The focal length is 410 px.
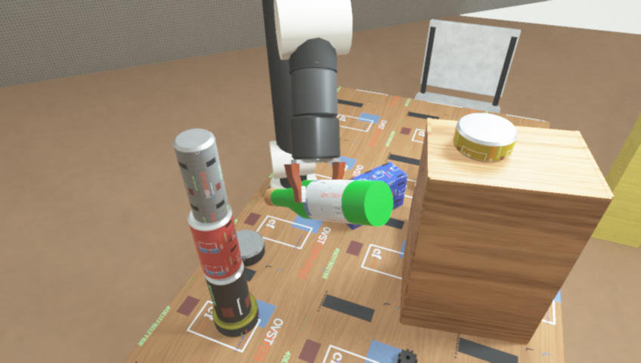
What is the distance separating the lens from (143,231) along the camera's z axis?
2.124 m

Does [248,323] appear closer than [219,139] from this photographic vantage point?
Yes

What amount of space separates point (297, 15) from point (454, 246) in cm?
40.7

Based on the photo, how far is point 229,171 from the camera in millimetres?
2505

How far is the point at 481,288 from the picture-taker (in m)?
0.676

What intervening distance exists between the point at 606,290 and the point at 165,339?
187.3 cm

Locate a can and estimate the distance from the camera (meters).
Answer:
(250,246), 0.891 meters

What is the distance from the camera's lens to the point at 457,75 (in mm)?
2152

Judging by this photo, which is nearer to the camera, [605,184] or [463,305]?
[605,184]

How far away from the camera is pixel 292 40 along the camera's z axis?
57.1cm

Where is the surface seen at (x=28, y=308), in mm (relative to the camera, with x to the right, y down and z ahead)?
(-1257, 545, 1776)

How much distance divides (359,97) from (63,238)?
1.673m

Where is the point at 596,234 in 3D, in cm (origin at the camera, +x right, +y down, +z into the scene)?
(135.7, 25.9, 203.3)

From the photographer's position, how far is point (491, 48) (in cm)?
200.8

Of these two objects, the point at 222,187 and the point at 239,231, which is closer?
the point at 222,187

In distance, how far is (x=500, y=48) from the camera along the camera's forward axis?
6.541 feet

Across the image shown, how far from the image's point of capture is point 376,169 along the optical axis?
0.992 metres

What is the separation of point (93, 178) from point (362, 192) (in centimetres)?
240.3
